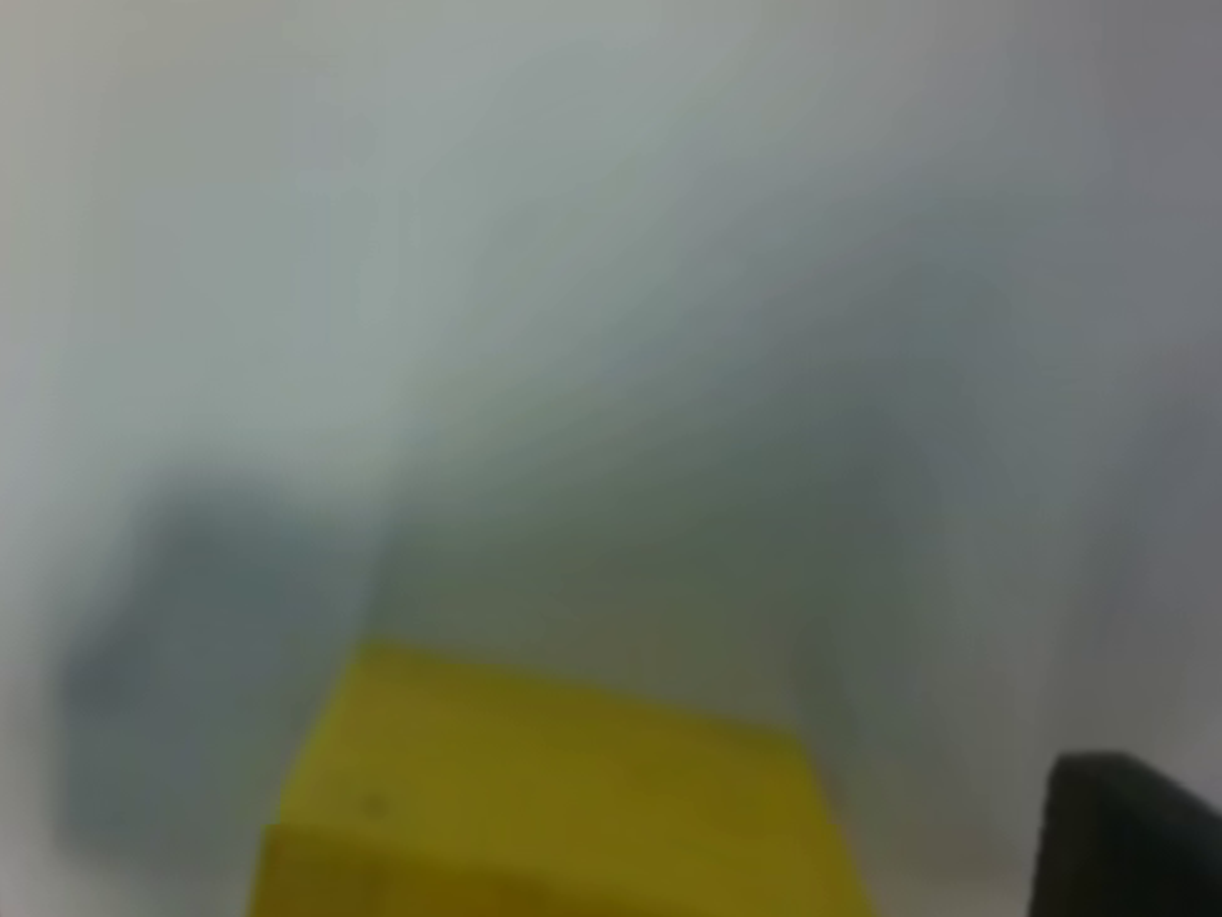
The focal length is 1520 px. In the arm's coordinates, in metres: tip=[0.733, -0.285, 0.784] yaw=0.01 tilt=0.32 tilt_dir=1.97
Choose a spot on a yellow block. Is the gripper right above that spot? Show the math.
Yellow block: at (522, 870)
Where the gripper would land: (477, 845)
Gap right in the picture ≈ 0.004 m
Gap up in the picture ≈ 0.007 m
Picture right, in the arm's axes = (cos(yaw), sin(yaw)) = (cos(0.01), sin(0.01)) = (1.000, 0.010)
Picture up, in the arm's axes = (-sin(yaw), cos(yaw)) = (-0.010, 1.000)
Move = gap right × picture right + gap up × picture up = 0.004 × (1.000, 0.010) + 0.007 × (-0.010, 1.000) = (0.004, 0.007) m
Target = tip + move = (0.733, -0.285) + (0.004, 0.007) = (0.737, -0.278) m
Length of the move = √(0.004² + 0.007²) = 0.008 m
Lined up (within 0.02 m)? 0.008 < 0.02, so yes
